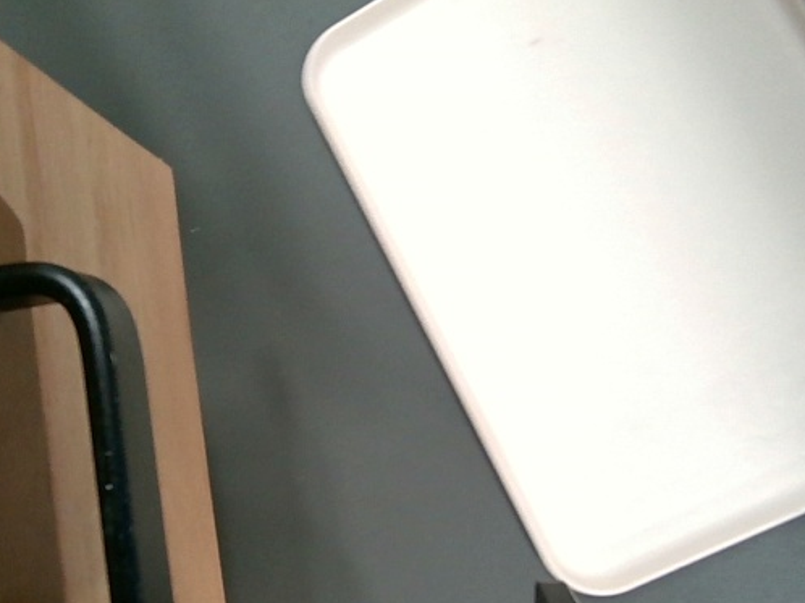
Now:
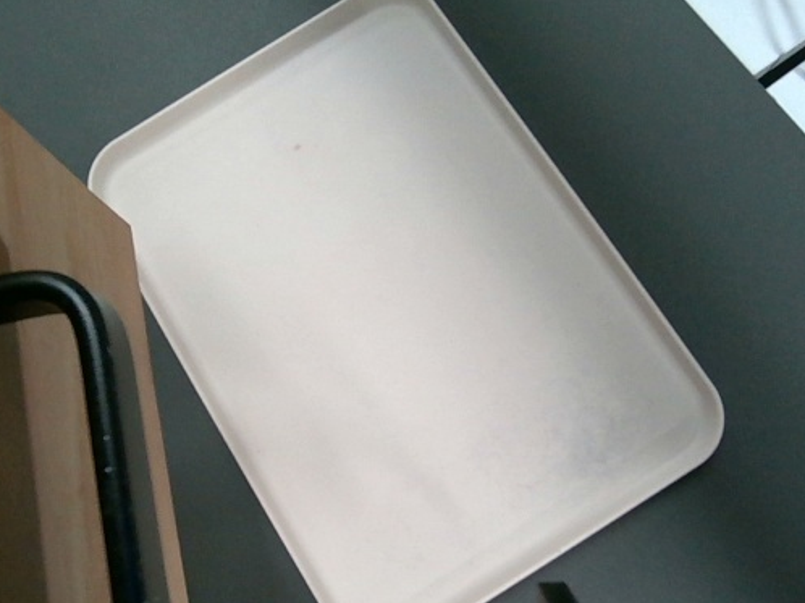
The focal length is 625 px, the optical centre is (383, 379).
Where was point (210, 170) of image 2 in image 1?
[438, 65]
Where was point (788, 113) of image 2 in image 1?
out of view
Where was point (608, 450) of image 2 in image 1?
out of view
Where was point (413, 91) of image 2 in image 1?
out of view
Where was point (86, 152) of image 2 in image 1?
[300, 39]
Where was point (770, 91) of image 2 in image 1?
out of view
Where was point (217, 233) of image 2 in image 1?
[442, 138]
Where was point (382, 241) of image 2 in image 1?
[628, 157]
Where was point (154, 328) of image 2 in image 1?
[367, 238]
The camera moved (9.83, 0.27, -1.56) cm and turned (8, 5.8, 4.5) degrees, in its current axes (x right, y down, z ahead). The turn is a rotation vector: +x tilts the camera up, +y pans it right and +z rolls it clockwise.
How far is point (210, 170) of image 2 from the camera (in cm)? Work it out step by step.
In image 1: (438, 65)
Lens distortion: small
With the camera's turn undone = (438, 65) rotated by (-8, -5.8, -4.5) degrees = (353, 167)
Shift in x = 353 - 210 = 143 px
Pixels from centre = 353 - 383 = -30 px
Depth = (focal length × move right - pixels from centre × move ahead) / shift = (625 × 9.83 - (-30) × (-1.56)) / 143 = (6143.75 - 46.8) / 143 = 6096.95 / 143 = 42.6 cm
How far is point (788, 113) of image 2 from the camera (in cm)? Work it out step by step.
In image 1: out of view, so can't triangulate
Depth by eye ≈ 40.1 cm
